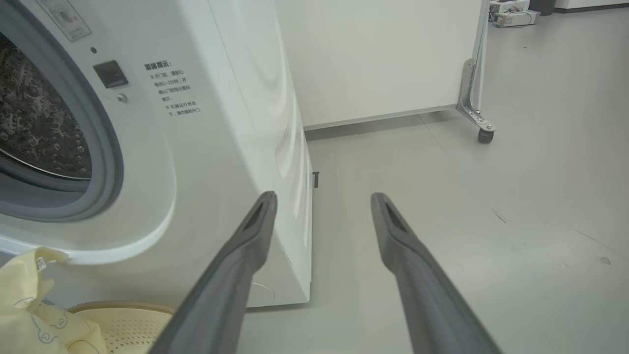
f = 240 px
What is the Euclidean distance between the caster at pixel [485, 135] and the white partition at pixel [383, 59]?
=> approx 432 millimeters
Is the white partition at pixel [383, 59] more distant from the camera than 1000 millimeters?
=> Nope
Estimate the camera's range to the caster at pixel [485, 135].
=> Somewhere near 801 millimeters.
